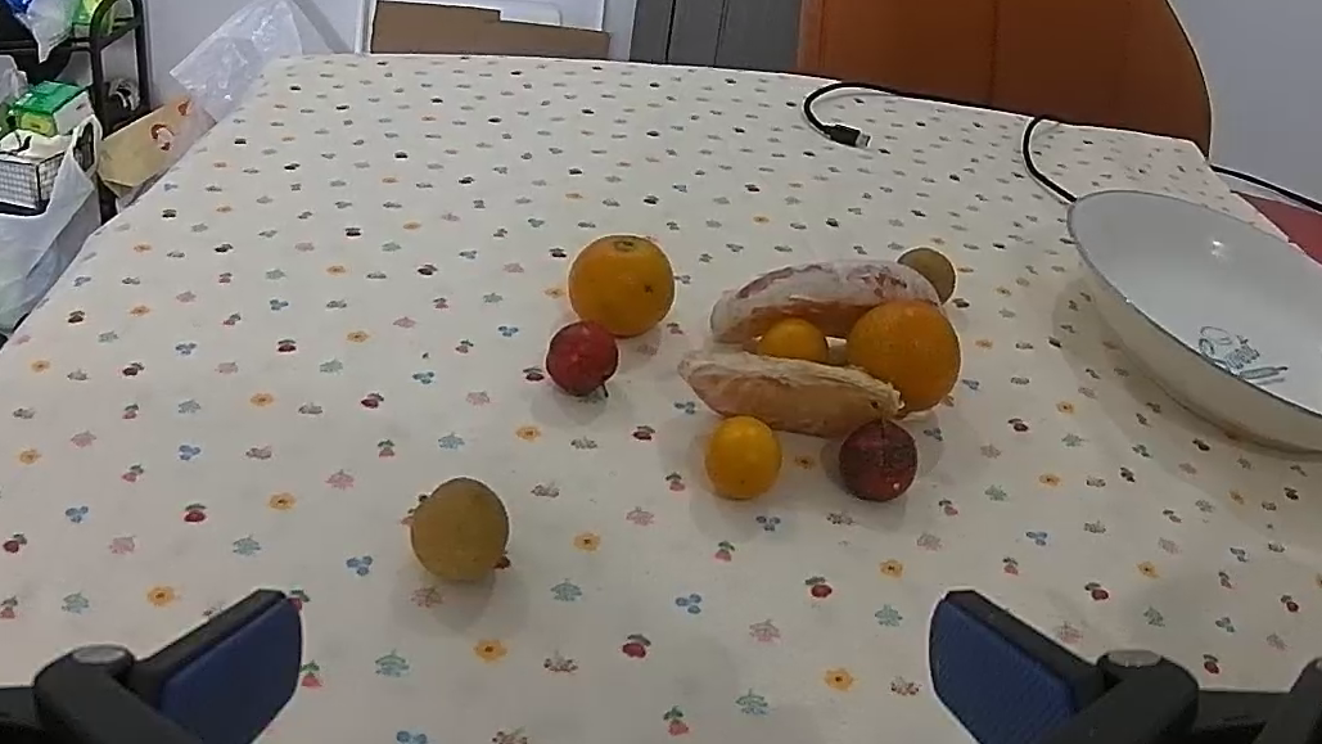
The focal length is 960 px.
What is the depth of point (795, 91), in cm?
61.8
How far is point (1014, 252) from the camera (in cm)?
45.3
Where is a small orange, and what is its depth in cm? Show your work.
Location: (619, 283)
Edges: (567, 286), (673, 286)
Size in pixels = 673 - 567 = 106 px
Real size ≈ 3.8 cm
Depth = focal length × real size / size in pixels = 960 × 3.8 / 106 = 34.4 cm
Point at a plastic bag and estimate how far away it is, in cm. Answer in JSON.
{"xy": [228, 62], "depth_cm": 154.3}
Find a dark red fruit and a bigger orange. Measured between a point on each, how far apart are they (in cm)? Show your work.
Dark red fruit: at (876, 463), depth ≈ 28.8 cm
Bigger orange: at (905, 341), depth ≈ 31.1 cm
Difference across the image ≈ 4.2 cm
Depth difference = 31.1 - 28.8 = 2.3 cm
Total distance = √(difference across the image² + depth difference²) = √(4.2² + 2.3²) = 4.8 cm
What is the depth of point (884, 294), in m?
0.33
